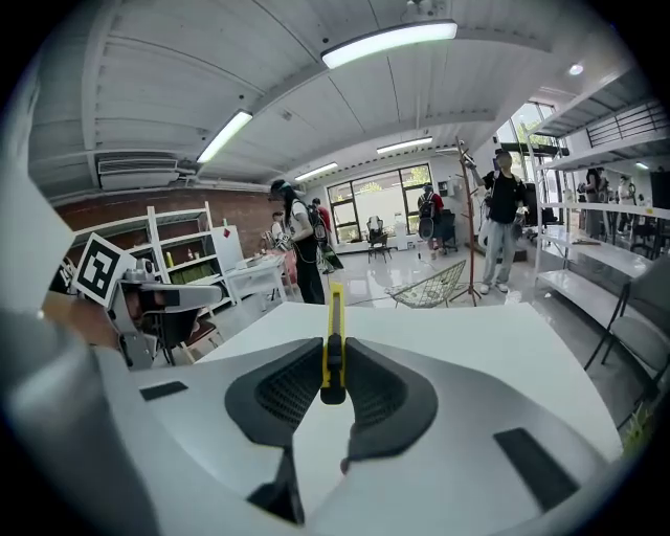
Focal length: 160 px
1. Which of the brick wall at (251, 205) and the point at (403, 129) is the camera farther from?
the brick wall at (251, 205)
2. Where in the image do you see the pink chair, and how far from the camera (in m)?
not in view
